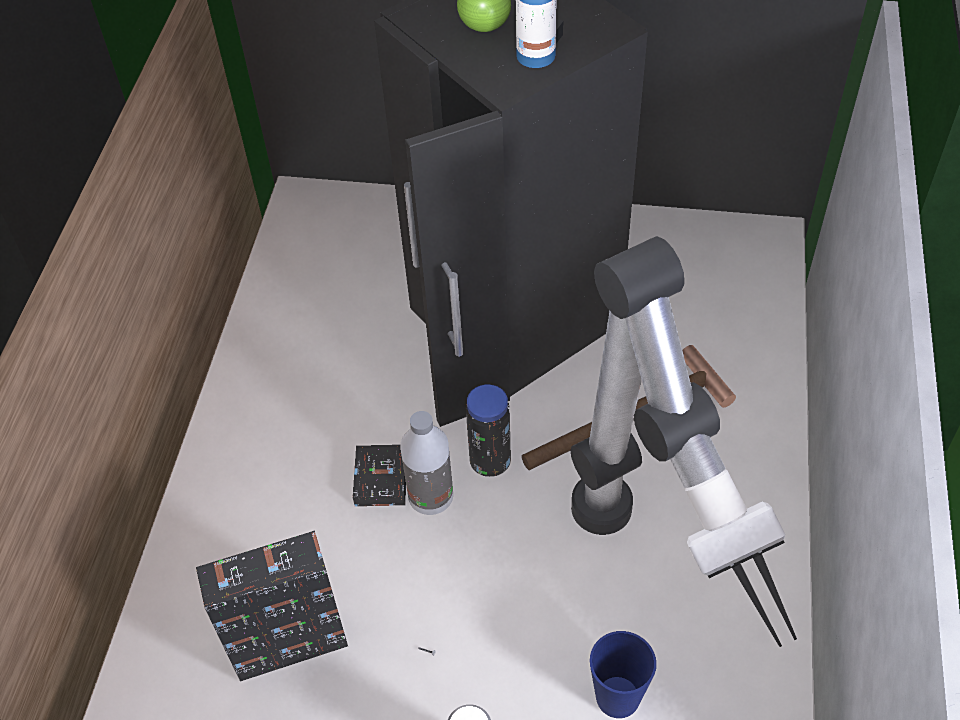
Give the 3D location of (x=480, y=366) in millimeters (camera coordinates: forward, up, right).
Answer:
(1724, -9, 1)

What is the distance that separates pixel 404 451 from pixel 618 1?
0.73 meters

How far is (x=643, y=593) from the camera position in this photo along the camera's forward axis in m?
1.62

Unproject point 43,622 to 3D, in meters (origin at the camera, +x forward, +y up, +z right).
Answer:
(1.537, -0.337, -0.560)

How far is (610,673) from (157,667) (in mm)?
594

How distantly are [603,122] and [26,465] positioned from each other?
83.1 centimetres

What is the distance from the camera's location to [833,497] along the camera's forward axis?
1722mm

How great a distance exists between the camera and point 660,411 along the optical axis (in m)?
1.31

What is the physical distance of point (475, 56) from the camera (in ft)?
4.75

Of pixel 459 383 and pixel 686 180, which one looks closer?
pixel 459 383

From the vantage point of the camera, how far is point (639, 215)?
2054 mm

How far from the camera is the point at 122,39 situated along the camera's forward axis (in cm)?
360.2

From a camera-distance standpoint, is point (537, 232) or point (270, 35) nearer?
point (537, 232)

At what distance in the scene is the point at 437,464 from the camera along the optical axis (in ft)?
5.29

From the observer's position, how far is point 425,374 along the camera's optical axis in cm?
186.1

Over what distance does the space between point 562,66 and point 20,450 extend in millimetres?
794

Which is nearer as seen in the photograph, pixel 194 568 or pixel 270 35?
pixel 194 568

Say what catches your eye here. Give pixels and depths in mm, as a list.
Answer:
- cup (621, 672): 1536 mm
